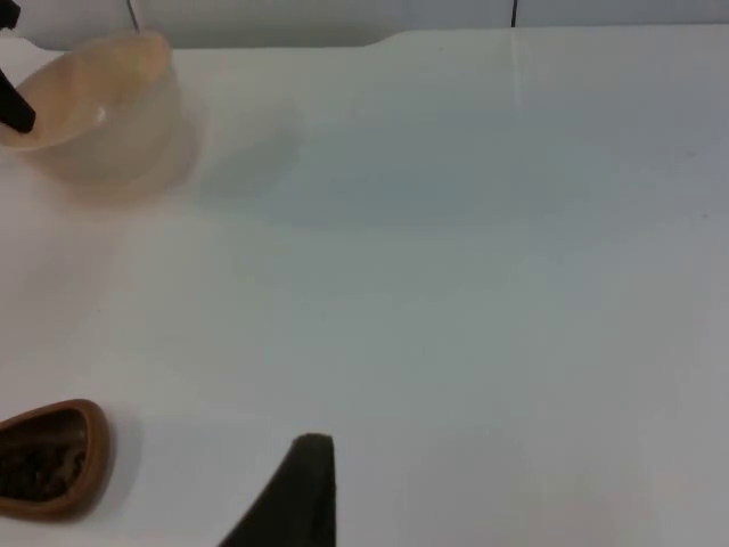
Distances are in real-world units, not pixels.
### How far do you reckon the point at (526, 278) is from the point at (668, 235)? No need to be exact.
12 centimeters

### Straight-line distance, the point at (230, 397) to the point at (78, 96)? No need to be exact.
31 centimeters

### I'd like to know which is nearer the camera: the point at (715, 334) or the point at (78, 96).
the point at (715, 334)

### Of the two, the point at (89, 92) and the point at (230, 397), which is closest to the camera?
the point at (230, 397)

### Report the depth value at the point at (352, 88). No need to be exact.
68 centimeters

